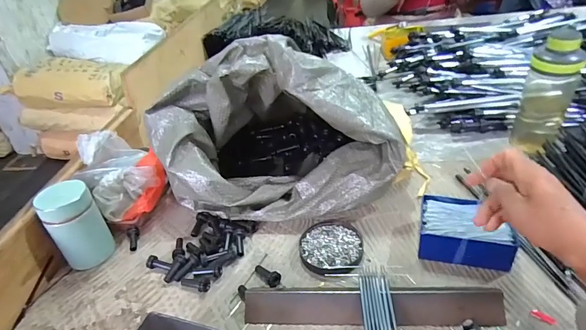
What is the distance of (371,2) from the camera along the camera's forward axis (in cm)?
143.2

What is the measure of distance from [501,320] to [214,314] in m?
0.32

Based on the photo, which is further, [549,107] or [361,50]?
[361,50]

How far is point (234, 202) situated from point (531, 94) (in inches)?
20.17

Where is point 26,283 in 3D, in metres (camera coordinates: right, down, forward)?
(-0.353, 0.157, 0.496)

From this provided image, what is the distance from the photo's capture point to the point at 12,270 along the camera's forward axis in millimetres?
473

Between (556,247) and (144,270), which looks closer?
(556,247)

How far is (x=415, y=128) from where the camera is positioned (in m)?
0.76

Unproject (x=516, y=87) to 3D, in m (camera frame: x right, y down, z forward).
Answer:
(0.413, -0.143, 0.693)

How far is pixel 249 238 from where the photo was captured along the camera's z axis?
54.8cm

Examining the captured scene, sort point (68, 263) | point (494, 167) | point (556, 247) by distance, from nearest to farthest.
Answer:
point (556, 247) < point (494, 167) < point (68, 263)

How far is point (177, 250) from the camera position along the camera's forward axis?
0.53m

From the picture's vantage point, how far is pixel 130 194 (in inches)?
22.87

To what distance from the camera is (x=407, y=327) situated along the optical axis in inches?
16.20

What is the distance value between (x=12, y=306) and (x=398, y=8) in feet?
5.11

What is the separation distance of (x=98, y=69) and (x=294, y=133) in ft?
6.76

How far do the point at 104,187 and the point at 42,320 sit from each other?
19.1cm

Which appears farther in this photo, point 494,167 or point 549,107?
point 549,107

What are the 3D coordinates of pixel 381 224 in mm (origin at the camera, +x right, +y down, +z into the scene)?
(129, 87, 549)

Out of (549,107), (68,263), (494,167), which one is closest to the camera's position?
(494,167)

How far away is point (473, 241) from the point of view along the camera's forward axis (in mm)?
453

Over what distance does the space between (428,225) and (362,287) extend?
0.416 ft

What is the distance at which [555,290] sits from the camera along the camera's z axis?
427 millimetres
